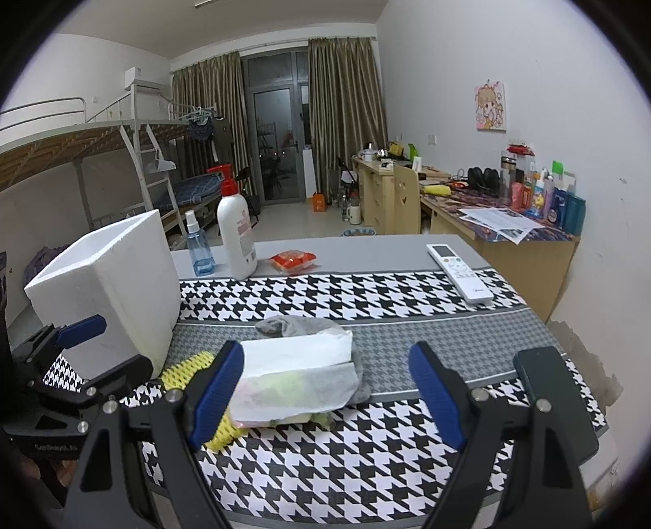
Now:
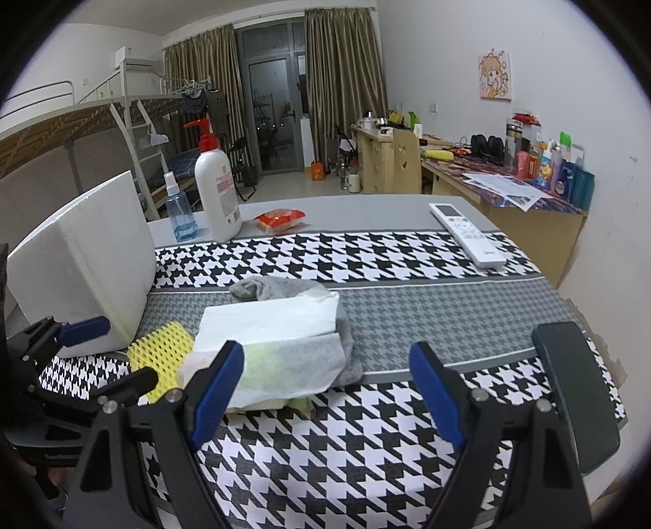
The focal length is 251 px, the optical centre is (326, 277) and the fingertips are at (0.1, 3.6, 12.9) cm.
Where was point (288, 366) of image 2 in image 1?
[315, 388]
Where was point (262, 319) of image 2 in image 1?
[290, 353]
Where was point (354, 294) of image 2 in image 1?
[362, 330]
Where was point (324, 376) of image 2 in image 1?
[342, 395]
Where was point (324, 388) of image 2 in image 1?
[342, 405]
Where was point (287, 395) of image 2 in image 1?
[313, 410]
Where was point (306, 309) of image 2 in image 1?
[327, 344]
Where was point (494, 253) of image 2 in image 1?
[483, 290]
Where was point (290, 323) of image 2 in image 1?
[314, 355]
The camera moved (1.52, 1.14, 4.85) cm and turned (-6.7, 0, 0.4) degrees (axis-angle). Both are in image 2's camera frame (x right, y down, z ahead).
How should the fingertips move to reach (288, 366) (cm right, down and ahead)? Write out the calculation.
Match in image 1: (315, 388)
Lens distortion: small
Without the rotation = (315, 388) rotated by (6.7, 0, -0.4) degrees = (316, 355)
Disparity in x = 316 - 288 = 28 px
Pixels from centre = 316 - 326 = -10 px
Depth = (focal length · move right - pixels from centre · move ahead) / disparity = (251 · 1.52 - (-10) · 4.85) / 28 = (381.52 - (-48.5)) / 28 = 430.02 / 28 = 15.4 cm
Right of the camera ≈ -2.4 cm
Down from the camera ≈ 5.8 cm
Offset = (right, down, depth) - fingertips = (-2.4, 5.8, 15.4) - (0.1, 3.6, 12.9) = (-2.5, 2.2, 2.5) cm
Between the fingers? no
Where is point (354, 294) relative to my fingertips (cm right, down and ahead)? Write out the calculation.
Match in image 1: (362, 330)
Lens distortion: small
Without the rotation = (362, 330) rotated by (6.7, 0, -0.4) degrees = (362, 300)
Disparity in x = 362 - 354 = 8 px, too small to triangulate
Depth ≈ 25.8 cm
Right of the camera = (x - centre x) · depth / focal length = (354 - 326) · 25.8 / 251 = 2.9 cm
Down from the camera = (y - centre y) · depth / focal length = (294 - 277) · 25.8 / 251 = 1.7 cm
Offset = (right, down, depth) - fingertips = (2.9, 1.7, 25.8) - (0.1, 3.6, 12.9) = (2.8, -1.9, 12.9) cm
Between the fingers? no
